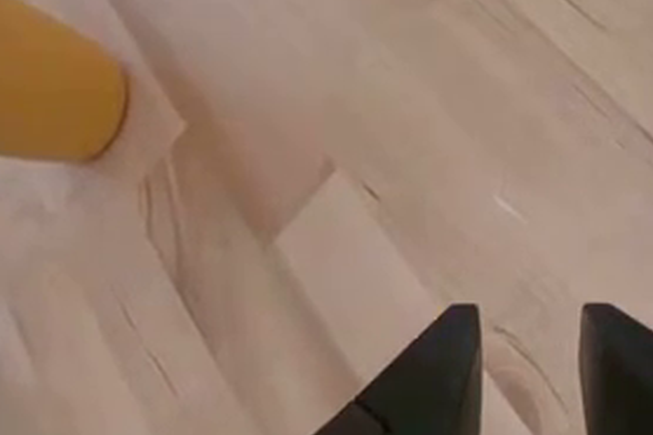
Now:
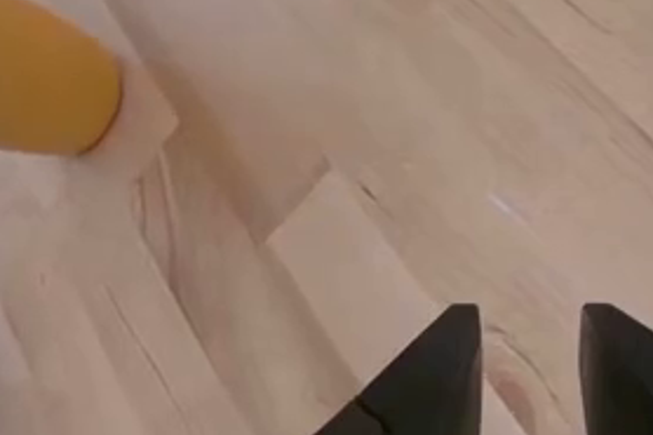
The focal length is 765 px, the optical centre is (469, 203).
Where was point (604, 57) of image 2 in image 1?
[608, 58]
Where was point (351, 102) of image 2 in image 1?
[355, 103]
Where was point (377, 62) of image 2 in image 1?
[381, 64]
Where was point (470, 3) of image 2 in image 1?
[474, 5]
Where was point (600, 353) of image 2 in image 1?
on the gripper
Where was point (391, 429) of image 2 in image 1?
on the gripper
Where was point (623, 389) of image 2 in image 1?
on the gripper
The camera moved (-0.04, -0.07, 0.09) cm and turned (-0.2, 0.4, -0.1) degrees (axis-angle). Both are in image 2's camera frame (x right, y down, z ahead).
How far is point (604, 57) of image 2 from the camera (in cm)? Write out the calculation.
In image 1: (608, 58)
Lens distortion: small
With the camera's turn undone = (608, 58) rotated by (0.2, -0.4, 0.1) degrees = (603, 56)
Shift in x = 603 - 604 = -1 px, too small to triangulate
Estimated depth ~ 25.8 cm
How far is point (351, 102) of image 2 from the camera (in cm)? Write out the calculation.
In image 1: (355, 103)
Lens distortion: small
With the camera's turn undone = (355, 103) rotated by (0.2, -0.4, 0.1) degrees = (350, 100)
Shift in y = 100 - 102 = -2 px, too small to triangulate
Estimated depth ~ 30.4 cm
